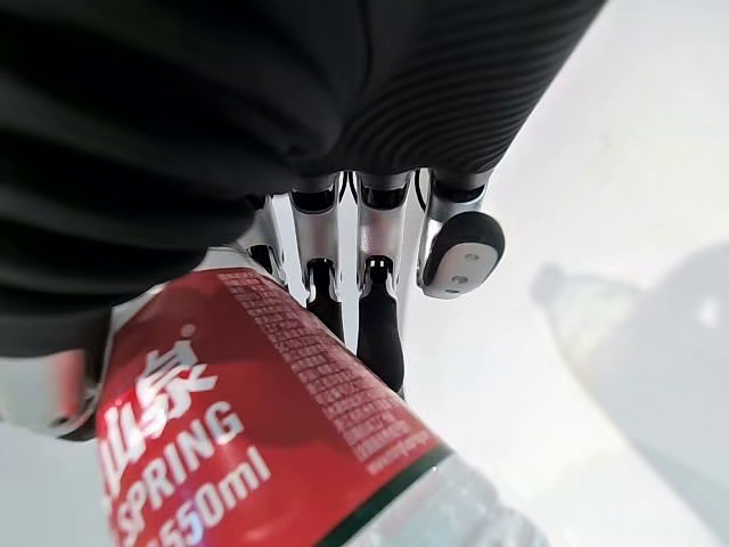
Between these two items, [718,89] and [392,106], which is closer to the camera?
[392,106]

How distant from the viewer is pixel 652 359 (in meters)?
0.176

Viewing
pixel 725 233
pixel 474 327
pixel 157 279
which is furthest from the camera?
pixel 474 327

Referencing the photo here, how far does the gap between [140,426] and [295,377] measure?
0.095 ft

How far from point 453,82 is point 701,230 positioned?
0.187m

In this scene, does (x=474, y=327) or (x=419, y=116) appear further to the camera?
(x=474, y=327)

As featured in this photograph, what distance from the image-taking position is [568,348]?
235mm

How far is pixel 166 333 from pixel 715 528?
213 millimetres

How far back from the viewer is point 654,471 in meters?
0.161

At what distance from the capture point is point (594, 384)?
208mm

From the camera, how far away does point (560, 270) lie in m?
0.259

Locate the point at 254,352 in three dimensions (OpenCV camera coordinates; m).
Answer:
(-0.020, 0.013, 0.070)

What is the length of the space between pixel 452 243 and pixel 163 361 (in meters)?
0.086

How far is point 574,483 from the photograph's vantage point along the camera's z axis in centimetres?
20.4

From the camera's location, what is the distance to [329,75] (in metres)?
0.049

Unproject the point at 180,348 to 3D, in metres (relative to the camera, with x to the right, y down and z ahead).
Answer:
(-0.035, 0.012, 0.070)

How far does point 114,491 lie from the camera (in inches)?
2.47

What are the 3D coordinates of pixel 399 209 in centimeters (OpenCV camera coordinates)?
(1.6, -2.9, 12.6)

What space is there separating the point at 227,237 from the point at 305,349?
28 mm

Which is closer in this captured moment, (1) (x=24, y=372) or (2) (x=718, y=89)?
(1) (x=24, y=372)

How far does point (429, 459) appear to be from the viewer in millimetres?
65

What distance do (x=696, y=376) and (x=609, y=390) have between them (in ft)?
0.155

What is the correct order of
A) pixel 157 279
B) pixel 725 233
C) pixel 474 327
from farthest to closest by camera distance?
pixel 474 327
pixel 725 233
pixel 157 279
